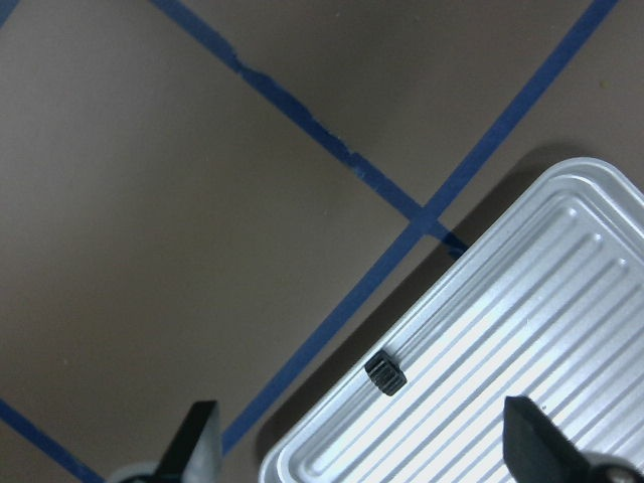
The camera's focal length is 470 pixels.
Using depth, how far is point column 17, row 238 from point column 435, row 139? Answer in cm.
around 23.4 cm

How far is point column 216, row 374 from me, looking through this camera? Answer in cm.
around 26.5 cm

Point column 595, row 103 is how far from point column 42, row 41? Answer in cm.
around 29.0 cm

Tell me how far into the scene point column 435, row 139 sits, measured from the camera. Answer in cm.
around 24.6 cm

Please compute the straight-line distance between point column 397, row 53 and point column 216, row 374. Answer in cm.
around 20.0 cm

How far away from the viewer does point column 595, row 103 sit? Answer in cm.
around 24.2 cm

